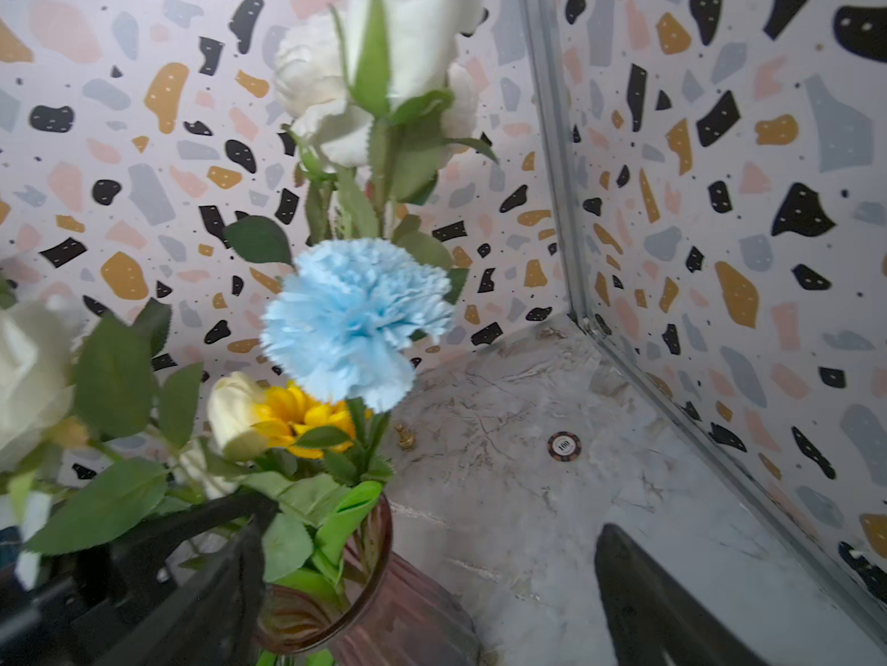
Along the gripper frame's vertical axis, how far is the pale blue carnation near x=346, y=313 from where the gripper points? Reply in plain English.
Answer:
The up/down offset of the pale blue carnation near x=346, y=313 from the tool axis, in the tool frame, is 3.0 centimetres up.
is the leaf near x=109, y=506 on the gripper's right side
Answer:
no
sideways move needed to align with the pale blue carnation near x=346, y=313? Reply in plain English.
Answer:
In the left-right direction, the pale blue carnation near x=346, y=313 is displaced from the claw by 3.2 centimetres to the left.
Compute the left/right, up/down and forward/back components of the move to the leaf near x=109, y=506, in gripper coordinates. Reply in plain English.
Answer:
In the gripper's frame, the offset from the fingertips to the leaf near x=109, y=506 is 14.7 centimetres to the left, 5.7 centimetres down and 5.7 centimetres forward.
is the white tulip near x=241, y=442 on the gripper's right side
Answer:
no
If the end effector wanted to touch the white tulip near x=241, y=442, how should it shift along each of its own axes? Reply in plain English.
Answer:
Measured from the fingertips in the gripper frame, the white tulip near x=241, y=442 lies 9.9 centimetres to the left, 4.8 centimetres down and 8.6 centimetres forward.
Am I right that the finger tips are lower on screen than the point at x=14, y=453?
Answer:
Yes.
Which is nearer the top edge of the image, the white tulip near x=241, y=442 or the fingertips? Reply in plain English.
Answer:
The white tulip near x=241, y=442 is nearer the top of the image than the fingertips.
